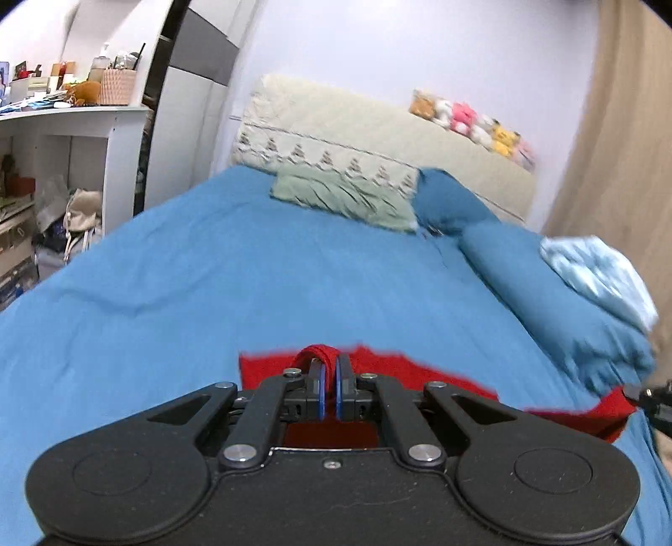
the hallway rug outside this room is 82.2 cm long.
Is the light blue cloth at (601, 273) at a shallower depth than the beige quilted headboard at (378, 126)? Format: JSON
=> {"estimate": true}
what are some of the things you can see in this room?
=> bed, pillows, plush toys, curtain, white desk, red cloth
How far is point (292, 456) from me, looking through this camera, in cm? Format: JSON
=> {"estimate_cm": 6.1}
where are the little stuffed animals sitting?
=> on top of the headboard
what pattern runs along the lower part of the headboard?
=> a row of small tree-like motifs
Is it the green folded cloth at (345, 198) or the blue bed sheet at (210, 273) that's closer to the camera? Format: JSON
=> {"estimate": "blue bed sheet"}
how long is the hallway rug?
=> the hallway rug is 82.2 cm long.
